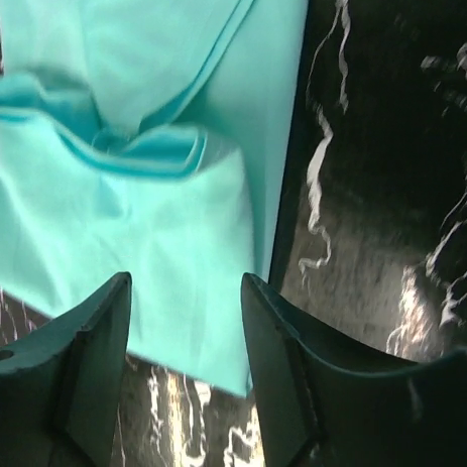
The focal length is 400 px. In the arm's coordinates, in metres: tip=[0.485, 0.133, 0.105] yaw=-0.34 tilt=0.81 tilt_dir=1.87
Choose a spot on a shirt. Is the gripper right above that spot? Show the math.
Shirt: pixel (126, 195)
Where the gripper would land: (265, 232)
Error right in the image ~ -0.095 m
Error up in the image ~ 0.014 m
Image right, in the arm's axes = (cos(yaw), sin(yaw)) = (cos(-0.34), sin(-0.34)) = (0.943, -0.333)
Image up, in the arm's axes = (-sin(yaw), cos(yaw)) = (0.333, 0.943)
Move = error right * image right + error up * image up = -0.095 * (0.943, -0.333) + 0.014 * (0.333, 0.943) = (-0.085, 0.045) m
Goal = tip + move = (0.485, 0.133) + (-0.085, 0.045) = (0.400, 0.178) m
Length of the move = sqrt((-0.085)**2 + 0.045**2) = 0.096 m
Lined up (within 0.02 m)? 0.096 >= 0.02, so no
